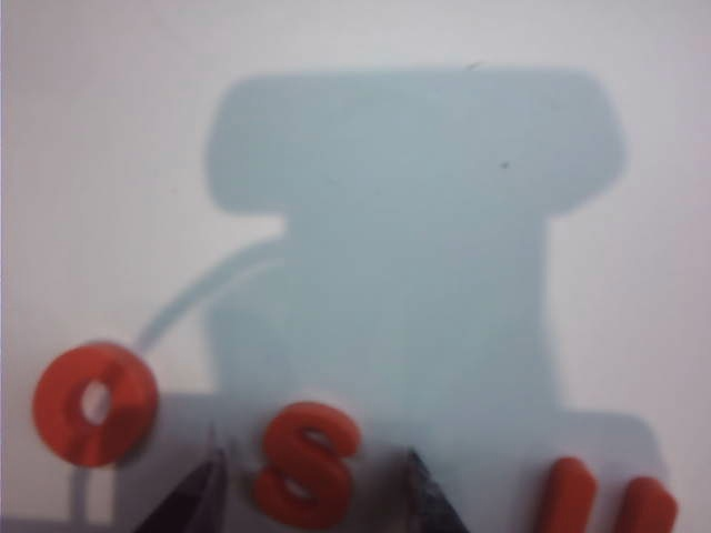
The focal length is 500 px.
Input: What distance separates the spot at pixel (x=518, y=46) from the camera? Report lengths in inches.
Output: 3.9 inches
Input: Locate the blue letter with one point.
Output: can't see any blue letter
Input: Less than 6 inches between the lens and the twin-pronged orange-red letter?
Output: yes
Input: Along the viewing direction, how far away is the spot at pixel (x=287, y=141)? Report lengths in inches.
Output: 4.1 inches
